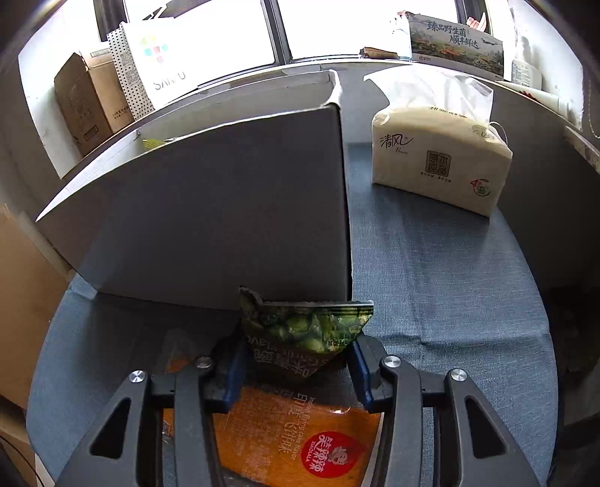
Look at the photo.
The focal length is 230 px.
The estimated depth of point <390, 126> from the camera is 16.9 centimeters.
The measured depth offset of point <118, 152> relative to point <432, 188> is 3.4 centimeters.
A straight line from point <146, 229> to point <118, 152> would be 24.6 centimeters long.
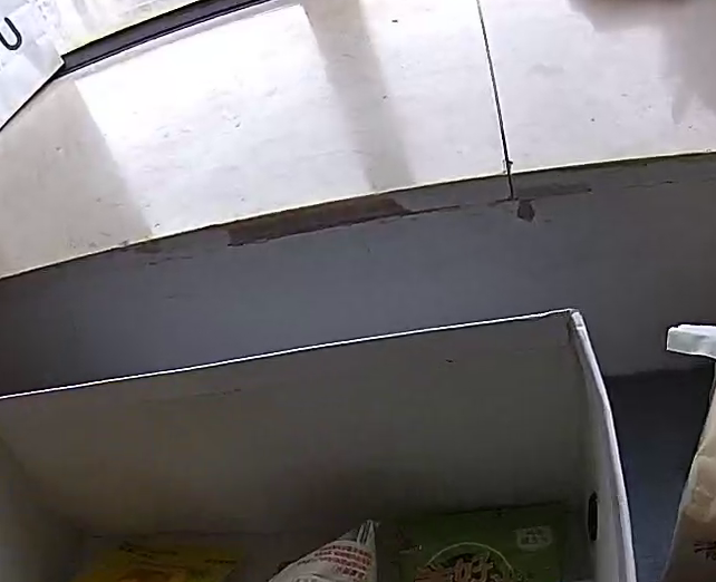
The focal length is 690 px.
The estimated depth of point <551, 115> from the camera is 33.9 centimeters.
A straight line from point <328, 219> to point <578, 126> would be 13.3 centimeters long.
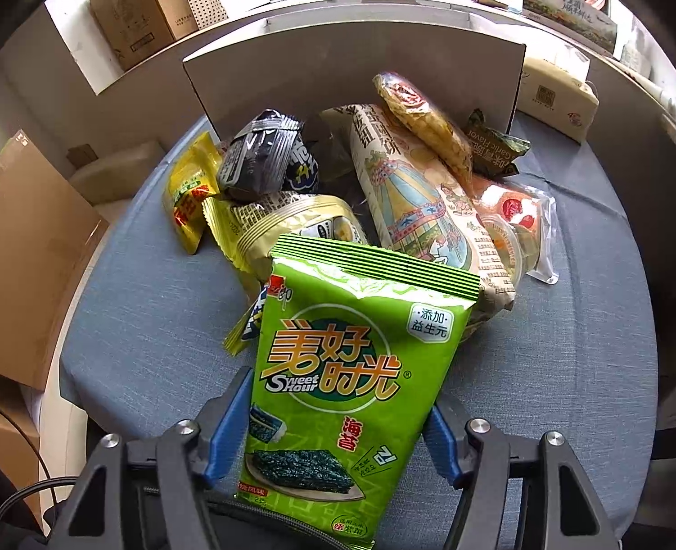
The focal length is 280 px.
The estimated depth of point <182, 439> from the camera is 6.2 centimeters.
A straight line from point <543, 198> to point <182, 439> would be 26.7 centimeters long.
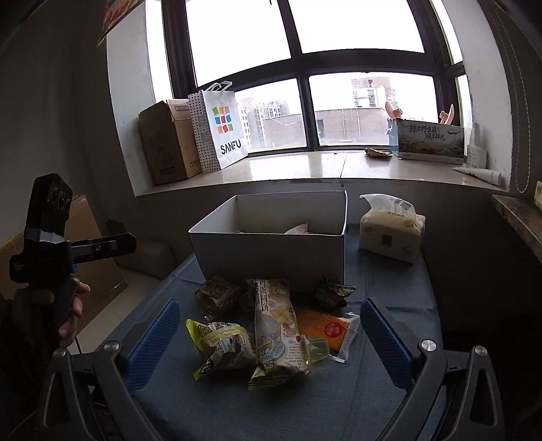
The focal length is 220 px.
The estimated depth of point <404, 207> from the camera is 35.0 centimeters.
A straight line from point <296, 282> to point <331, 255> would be 8.6 centimeters long.
